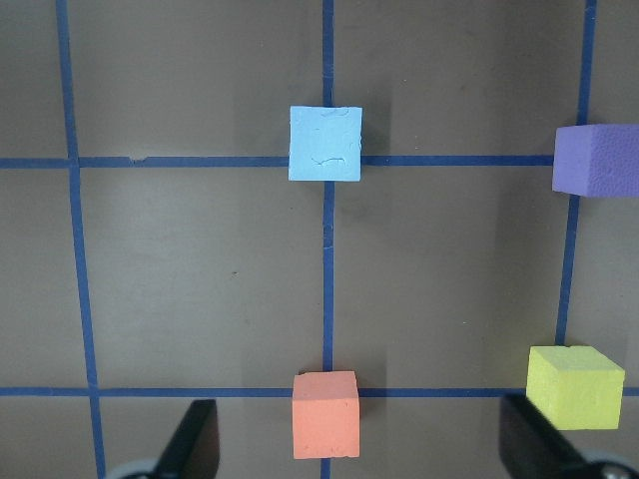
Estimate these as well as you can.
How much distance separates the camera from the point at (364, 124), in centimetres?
roughly 43.6 centimeters

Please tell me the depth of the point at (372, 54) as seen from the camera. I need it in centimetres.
roughly 42.5 centimeters

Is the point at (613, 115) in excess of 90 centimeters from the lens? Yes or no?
no

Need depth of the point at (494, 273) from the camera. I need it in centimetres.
roughly 46.1 centimeters

